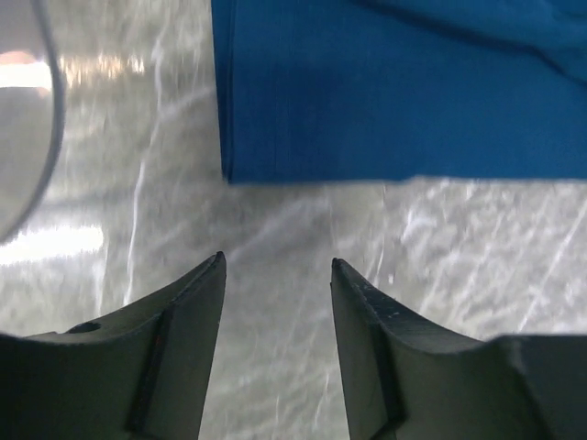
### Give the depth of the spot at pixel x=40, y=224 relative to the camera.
14.7 centimeters

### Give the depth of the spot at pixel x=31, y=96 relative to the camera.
13.3 centimeters

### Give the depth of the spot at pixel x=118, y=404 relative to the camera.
6.3 centimeters

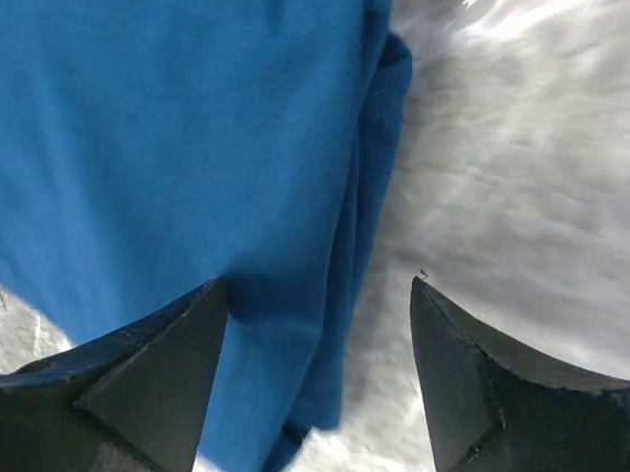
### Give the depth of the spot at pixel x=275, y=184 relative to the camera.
13.3 centimeters

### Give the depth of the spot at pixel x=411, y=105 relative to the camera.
13.1 centimeters

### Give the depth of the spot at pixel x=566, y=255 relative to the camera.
12.7 centimeters

